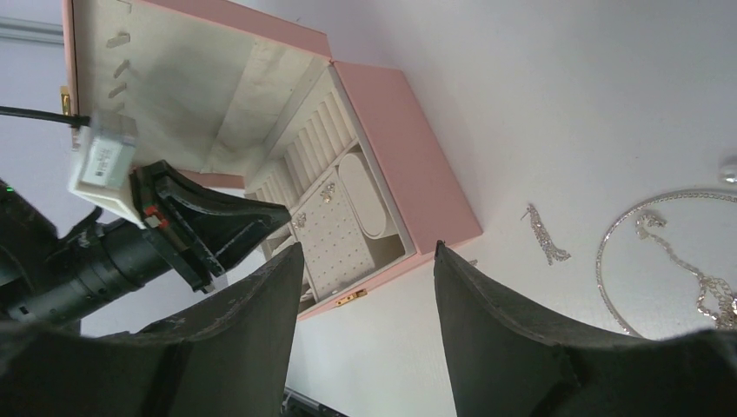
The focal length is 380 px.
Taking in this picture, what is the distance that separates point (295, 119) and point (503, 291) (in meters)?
0.303

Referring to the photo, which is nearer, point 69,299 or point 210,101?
point 69,299

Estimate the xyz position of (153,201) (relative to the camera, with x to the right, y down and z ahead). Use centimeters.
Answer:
(-15.6, -0.5, 26.5)

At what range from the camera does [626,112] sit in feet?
0.733

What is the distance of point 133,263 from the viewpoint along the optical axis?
0.939 feet

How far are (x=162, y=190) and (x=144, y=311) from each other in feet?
1.964

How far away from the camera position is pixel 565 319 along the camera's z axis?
81mm

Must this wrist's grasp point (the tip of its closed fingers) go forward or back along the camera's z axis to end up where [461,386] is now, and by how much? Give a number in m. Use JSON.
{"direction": "back", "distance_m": 0.045}

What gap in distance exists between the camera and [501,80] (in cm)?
28.0

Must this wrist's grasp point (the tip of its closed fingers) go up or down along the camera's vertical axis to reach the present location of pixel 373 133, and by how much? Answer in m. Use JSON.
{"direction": "up", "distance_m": 0.074}

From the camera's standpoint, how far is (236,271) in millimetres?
740

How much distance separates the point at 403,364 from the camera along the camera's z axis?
411 millimetres

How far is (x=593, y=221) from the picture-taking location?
9.67 inches

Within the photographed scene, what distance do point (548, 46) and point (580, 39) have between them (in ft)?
0.066

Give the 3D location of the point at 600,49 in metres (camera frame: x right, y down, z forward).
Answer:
(0.141, -0.098, 0.229)

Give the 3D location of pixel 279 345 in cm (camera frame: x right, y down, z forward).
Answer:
(-2.7, 4.0, 10.9)

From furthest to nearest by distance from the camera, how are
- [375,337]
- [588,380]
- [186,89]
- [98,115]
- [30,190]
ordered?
[30,190], [375,337], [186,89], [98,115], [588,380]

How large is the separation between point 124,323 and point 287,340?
775 millimetres

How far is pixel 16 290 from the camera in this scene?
0.855 feet

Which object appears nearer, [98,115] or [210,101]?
[98,115]

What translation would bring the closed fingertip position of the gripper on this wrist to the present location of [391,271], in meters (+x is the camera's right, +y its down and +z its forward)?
(0.017, 0.032, 0.145)

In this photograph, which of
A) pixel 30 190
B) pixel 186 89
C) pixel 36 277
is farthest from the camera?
pixel 30 190

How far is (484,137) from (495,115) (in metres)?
0.019

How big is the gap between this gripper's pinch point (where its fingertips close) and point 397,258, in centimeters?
12.0

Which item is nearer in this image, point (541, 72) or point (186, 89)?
point (541, 72)

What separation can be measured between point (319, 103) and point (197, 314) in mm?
287

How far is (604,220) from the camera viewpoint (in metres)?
0.240
